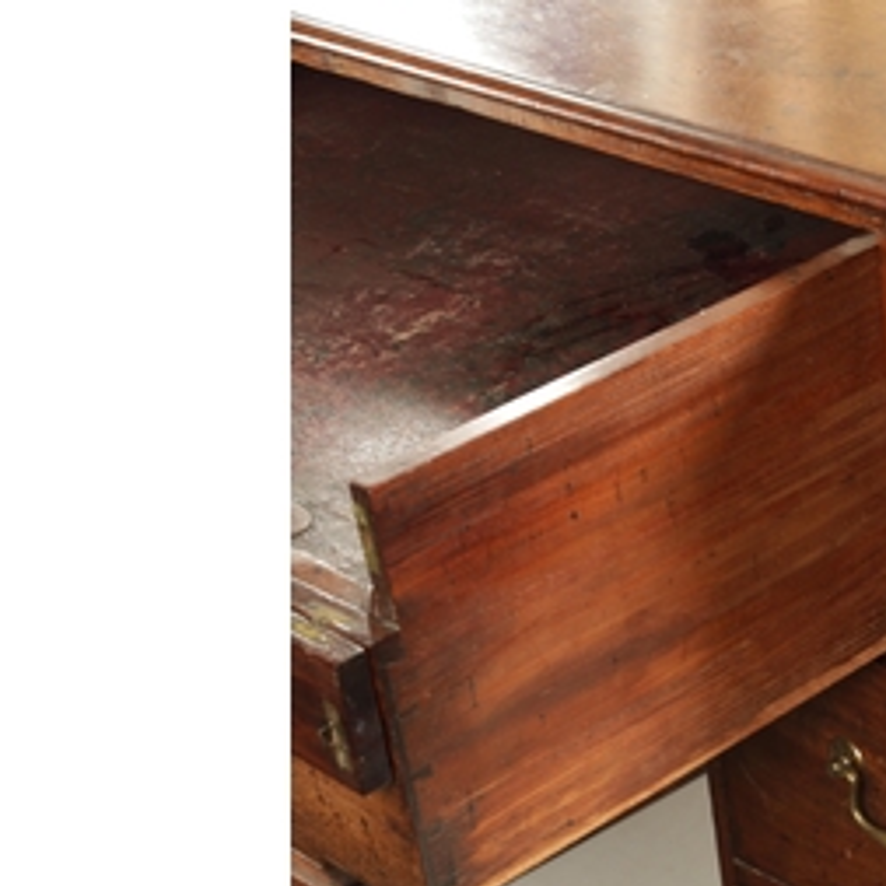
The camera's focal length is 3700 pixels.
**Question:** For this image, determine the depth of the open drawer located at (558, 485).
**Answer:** The open drawer located at (558, 485) lies at roughly 1.789 metres from the camera.

